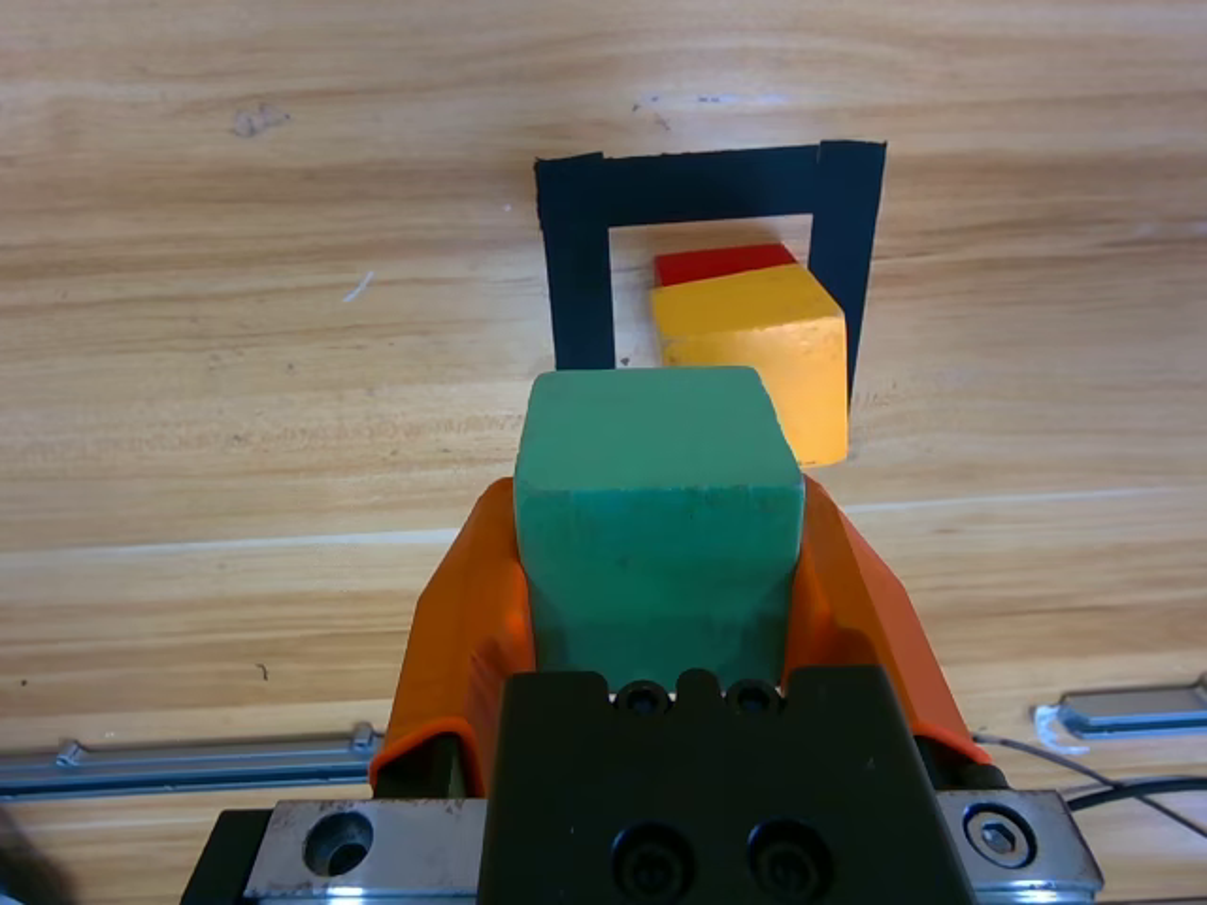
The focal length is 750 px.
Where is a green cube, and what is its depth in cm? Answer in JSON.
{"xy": [655, 511], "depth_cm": 10.4}
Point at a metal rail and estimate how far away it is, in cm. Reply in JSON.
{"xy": [180, 764], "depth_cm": 33.3}
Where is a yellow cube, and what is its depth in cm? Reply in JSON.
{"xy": [755, 347], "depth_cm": 16.1}
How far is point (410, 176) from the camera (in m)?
0.22
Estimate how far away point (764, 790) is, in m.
0.07
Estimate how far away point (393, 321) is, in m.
0.24
